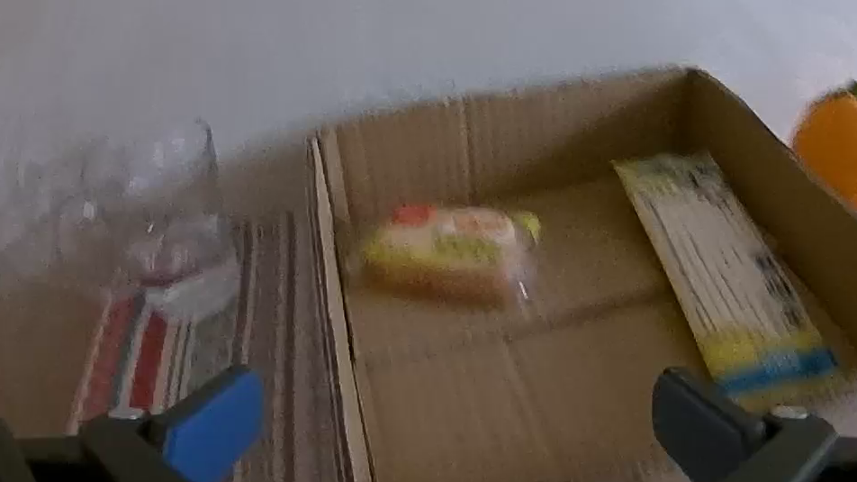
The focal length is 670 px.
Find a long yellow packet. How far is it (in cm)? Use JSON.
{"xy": [726, 277], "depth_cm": 31.7}
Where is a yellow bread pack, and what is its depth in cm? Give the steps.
Pixel: (444, 244)
Edges: (360, 244), (531, 263)
Span in pixels = sqrt((531 - 360)**2 + (263 - 244)**2) = 172 px
Real span ~ 9.0 cm
Distance from the camera = focal length * real span / span in pixels = 670 * 9.0 / 172 = 35.1 cm
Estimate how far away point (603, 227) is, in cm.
38.8
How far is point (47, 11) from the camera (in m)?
0.325
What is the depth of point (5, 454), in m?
0.072
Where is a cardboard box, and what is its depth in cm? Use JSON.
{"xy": [807, 170], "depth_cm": 31.0}
